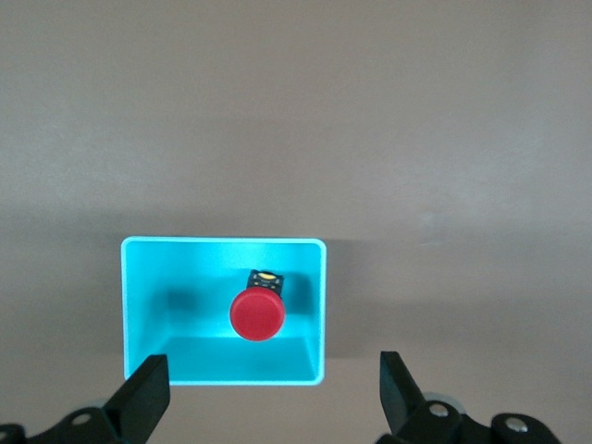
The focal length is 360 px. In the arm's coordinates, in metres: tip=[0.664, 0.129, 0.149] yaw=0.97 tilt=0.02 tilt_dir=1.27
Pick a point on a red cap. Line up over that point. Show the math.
Red cap: at (256, 313)
Going straight down, the gripper lands at: (282, 307)
Error right in the image ≈ -0.017 m
Error up in the image ≈ -0.003 m
Image right, in the arm's axes = (cos(yaw), sin(yaw)) = (cos(0.97), sin(0.97)) = (0.565, 0.825)
Image up, in the arm's axes = (-sin(yaw), cos(yaw)) = (-0.825, 0.565)
Move = error right * image right + error up * image up = -0.017 * (0.565, 0.825) + (-0.003) * (-0.825, 0.565) = (-0.007, -0.016) m
New position = tip + move = (0.664, 0.129) + (-0.007, -0.016) = (0.657, 0.113) m
Distance to move = sqrt((-0.007)^2 + (-0.016)^2) = 0.017 m
Lined up before moving (within 0.02 m)? 0.017 < 0.02, so yes
